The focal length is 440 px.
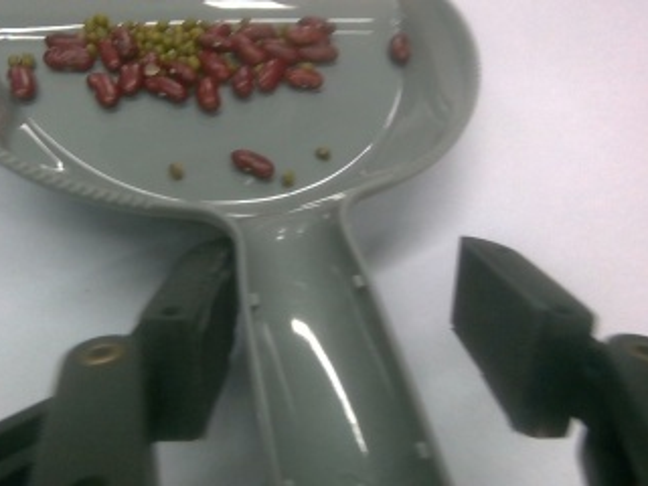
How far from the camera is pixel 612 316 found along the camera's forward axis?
0.484ft

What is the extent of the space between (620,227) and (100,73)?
197 millimetres

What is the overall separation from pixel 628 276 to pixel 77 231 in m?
0.182

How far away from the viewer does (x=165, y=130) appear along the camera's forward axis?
0.468ft

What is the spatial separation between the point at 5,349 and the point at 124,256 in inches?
1.47

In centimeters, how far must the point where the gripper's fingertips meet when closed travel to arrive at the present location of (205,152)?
6.2

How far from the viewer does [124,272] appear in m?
0.123

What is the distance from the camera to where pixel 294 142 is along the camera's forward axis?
152 mm

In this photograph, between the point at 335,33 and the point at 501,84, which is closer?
the point at 335,33

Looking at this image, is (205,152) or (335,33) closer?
(205,152)

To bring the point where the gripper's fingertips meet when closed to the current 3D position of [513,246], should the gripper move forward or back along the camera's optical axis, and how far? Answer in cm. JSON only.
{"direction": "forward", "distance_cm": 4.1}

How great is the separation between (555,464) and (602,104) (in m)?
0.165

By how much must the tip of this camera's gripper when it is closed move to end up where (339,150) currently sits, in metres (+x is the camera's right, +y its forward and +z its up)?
(0.001, 0.042, 0.040)

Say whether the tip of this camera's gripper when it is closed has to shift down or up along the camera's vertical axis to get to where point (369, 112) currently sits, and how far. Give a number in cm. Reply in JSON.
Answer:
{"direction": "up", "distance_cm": 5.7}

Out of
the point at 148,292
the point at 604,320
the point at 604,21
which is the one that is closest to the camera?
the point at 148,292

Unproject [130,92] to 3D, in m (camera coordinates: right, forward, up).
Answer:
(-0.067, 0.149, 0.052)

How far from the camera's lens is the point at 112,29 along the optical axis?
16.4 centimetres

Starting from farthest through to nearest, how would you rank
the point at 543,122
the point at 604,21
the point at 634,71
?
1. the point at 604,21
2. the point at 634,71
3. the point at 543,122

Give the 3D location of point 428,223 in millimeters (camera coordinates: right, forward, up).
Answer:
(36, 153, 7)

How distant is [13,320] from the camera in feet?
0.364

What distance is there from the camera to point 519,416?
0.241ft

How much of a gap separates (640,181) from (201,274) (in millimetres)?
185

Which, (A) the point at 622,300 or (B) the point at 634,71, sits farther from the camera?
(B) the point at 634,71

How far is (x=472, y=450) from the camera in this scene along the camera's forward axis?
0.385ft

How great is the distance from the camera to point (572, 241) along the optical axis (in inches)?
6.33

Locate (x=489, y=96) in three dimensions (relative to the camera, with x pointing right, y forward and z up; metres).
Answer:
(0.072, 0.195, 0.064)
